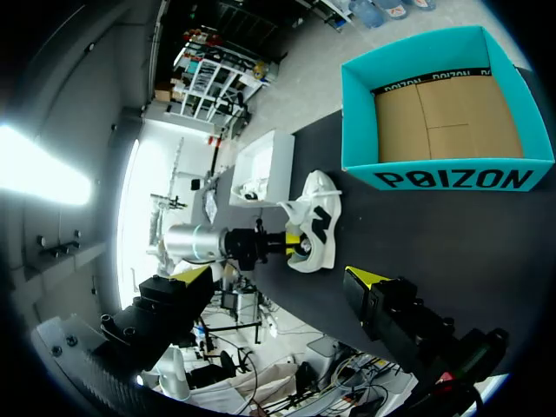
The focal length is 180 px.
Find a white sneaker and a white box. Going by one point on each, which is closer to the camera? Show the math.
White sneaker: pixel (314, 213), depth ≈ 46.4 cm
White box: pixel (276, 152), depth ≈ 66.7 cm
Depths: 46.4 < 66.7
Closer to the camera: white sneaker
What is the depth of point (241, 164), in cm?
96.4
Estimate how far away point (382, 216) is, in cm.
38.1
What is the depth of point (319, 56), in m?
1.895
